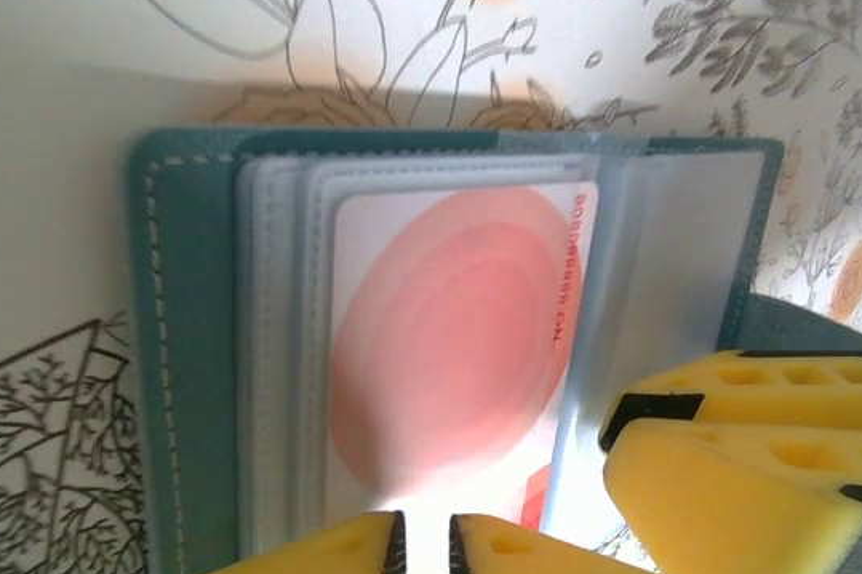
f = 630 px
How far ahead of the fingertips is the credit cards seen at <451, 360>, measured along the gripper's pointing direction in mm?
17 mm
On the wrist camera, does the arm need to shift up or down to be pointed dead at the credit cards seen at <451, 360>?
up
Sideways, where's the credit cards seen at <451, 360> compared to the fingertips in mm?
4 mm right
